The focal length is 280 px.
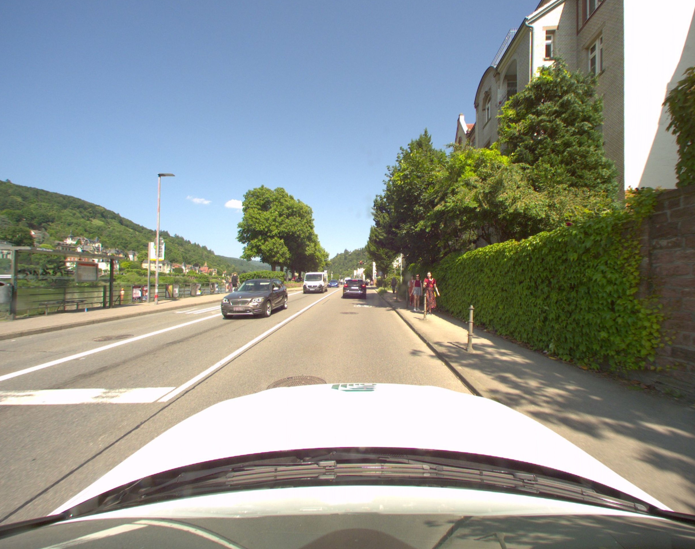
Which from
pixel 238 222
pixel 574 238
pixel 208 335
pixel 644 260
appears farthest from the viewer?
pixel 238 222

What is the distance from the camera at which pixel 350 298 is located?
20.0 m

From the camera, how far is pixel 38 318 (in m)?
9.56

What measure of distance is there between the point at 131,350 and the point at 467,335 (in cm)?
756

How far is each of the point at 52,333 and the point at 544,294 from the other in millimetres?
12528

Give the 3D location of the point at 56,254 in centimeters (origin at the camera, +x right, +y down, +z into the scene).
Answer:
(-1175, -79, 1134)

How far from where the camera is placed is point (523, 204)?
7.52 m

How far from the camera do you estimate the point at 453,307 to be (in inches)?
414

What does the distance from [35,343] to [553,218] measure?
553 inches

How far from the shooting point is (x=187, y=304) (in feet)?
49.1

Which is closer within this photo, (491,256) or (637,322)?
(637,322)

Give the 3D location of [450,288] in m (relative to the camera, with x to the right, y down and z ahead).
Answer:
(4.03, 0.55, 10.84)

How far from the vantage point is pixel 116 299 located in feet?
48.5

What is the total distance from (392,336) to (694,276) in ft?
17.0

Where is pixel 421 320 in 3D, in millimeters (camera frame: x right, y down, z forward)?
(2456, 1522, 9119)

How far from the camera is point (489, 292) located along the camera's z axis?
7475 millimetres

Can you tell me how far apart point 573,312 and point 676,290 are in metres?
1.39

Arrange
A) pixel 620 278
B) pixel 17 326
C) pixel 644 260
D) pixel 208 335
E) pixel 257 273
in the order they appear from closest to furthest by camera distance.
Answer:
1. pixel 644 260
2. pixel 620 278
3. pixel 208 335
4. pixel 17 326
5. pixel 257 273

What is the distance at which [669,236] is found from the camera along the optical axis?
3.36 meters

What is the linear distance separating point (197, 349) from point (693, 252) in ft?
25.9

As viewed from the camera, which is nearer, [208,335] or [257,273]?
[208,335]

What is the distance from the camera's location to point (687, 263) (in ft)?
10.4
